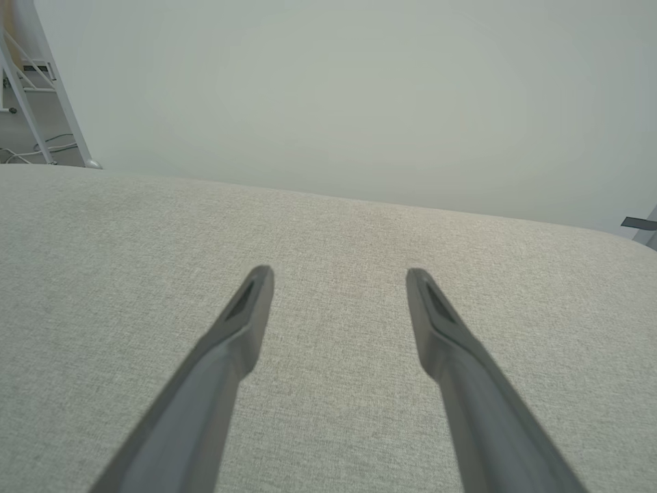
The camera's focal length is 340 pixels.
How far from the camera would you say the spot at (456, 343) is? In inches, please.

around 3.1 inches

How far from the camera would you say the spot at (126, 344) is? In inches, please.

around 9.8 inches

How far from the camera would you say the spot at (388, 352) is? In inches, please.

around 10.1 inches

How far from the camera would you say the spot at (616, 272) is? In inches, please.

around 14.3 inches

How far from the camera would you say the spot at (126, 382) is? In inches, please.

around 9.0 inches

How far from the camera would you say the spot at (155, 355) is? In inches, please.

around 9.6 inches

